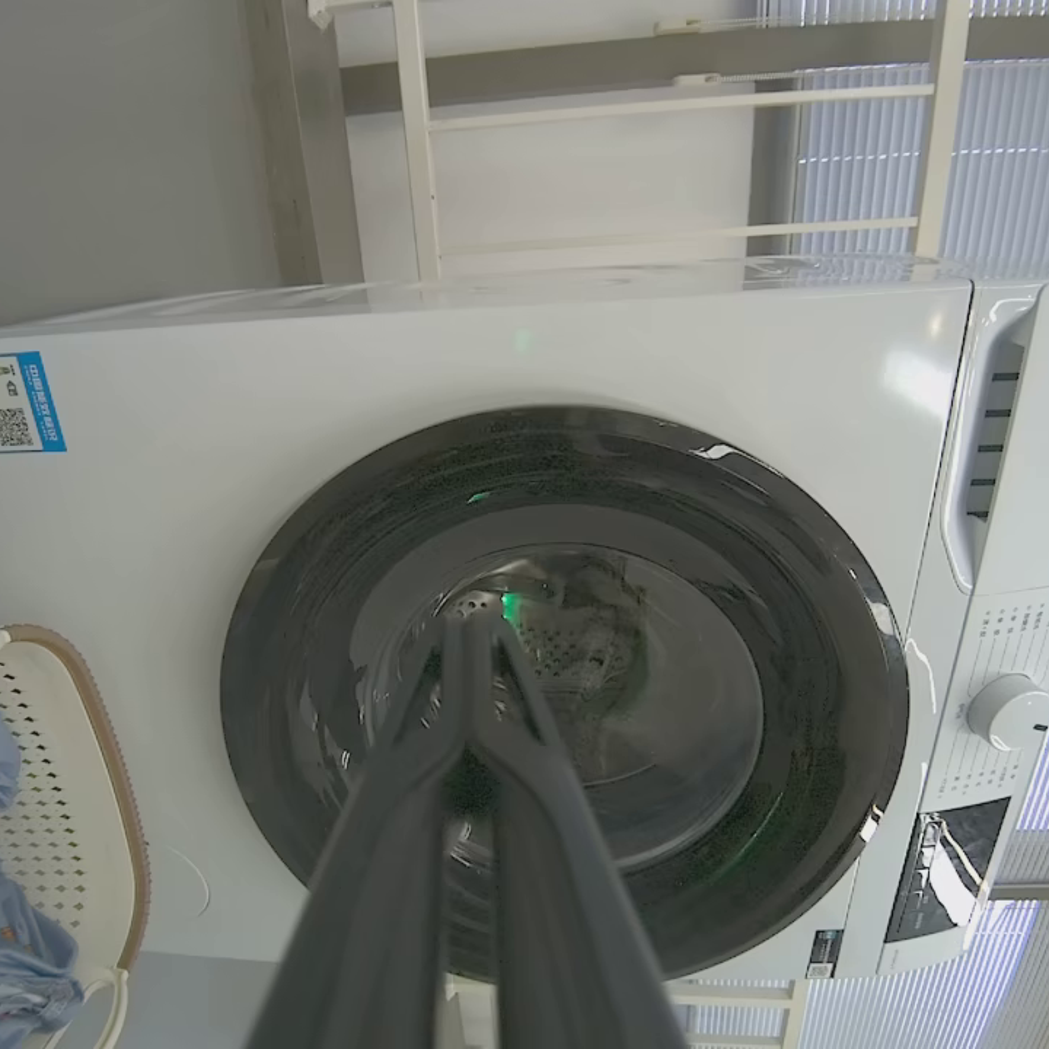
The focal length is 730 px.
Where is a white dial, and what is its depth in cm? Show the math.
Pixel: (1007, 713)
Edges: (989, 744), (1033, 682)
Apparent size = √((1033 − 989)² + (744 − 682)²) = 76 px
Actual size ≈ 5.0 cm
Depth = focal length × actual size / apparent size = 730 × 5.0 / 76 = 48.0 cm
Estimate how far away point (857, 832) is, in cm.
47.2
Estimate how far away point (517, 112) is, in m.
0.934
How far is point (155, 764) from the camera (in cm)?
56.2
